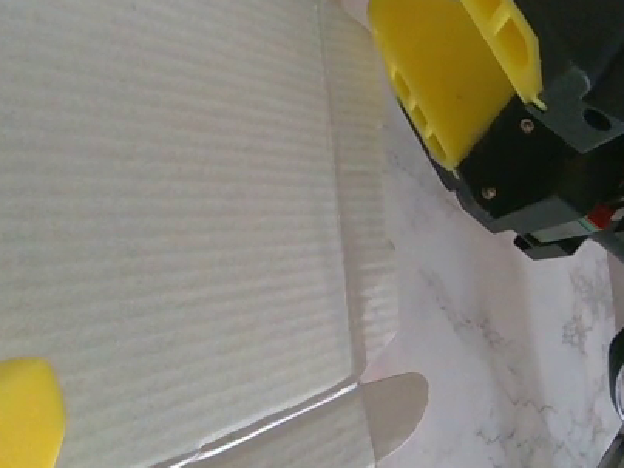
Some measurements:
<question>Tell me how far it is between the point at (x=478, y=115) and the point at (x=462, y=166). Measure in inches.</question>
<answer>0.7 inches</answer>
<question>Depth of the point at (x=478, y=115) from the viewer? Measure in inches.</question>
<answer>7.3 inches</answer>
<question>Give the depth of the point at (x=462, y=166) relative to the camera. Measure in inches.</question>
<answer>7.3 inches</answer>
